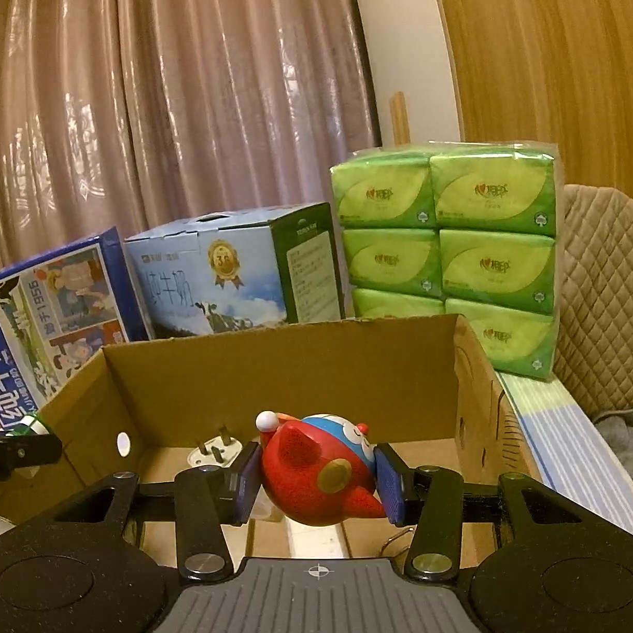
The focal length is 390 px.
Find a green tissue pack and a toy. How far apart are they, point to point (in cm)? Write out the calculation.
Green tissue pack: pixel (507, 270), depth ~ 35.6 cm
Toy: pixel (317, 462), depth ~ 11.7 cm
Gap across the image ~ 22.9 cm
Depth gap = 35.6 - 11.7 = 23.9 cm
Total distance = sqrt(gap across the image**2 + depth gap**2) = sqrt(22.9**2 + 23.9**2) = 33.1 cm
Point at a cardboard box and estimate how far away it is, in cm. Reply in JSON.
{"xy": [262, 267], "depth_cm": 38.4}
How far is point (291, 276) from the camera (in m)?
0.394
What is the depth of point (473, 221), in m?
0.356
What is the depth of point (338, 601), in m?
0.049
